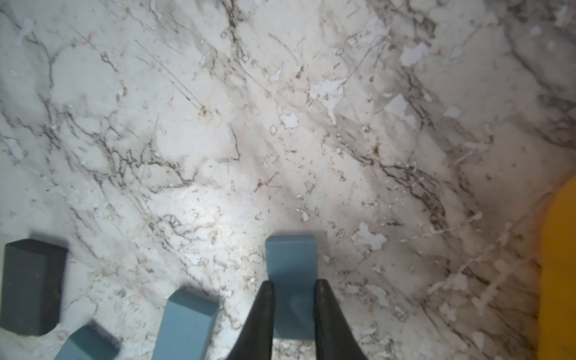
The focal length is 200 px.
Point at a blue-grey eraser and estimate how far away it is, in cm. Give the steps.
Pixel: (187, 325)
Endpoints: (161, 323), (210, 336)
Apparent span = √((210 - 161)² + (336 - 323)²) = 51 px
Real span ≈ 2.6 cm
Depth = focal length · real span / apparent span = 200 · 2.6 / 51 = 10.2 cm
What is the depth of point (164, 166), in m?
0.10
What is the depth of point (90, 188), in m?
0.11
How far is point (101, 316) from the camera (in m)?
0.11
